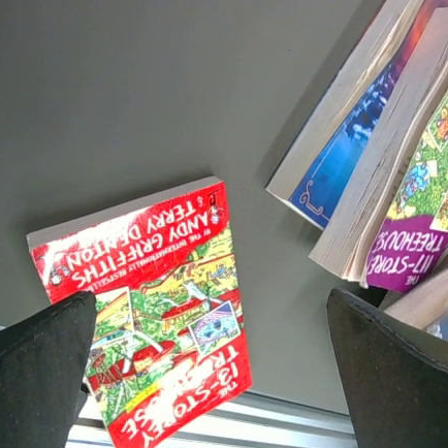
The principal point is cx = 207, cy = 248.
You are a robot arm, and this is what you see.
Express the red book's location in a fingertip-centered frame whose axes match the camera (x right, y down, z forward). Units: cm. (-3.7, -1.4, 11.6)
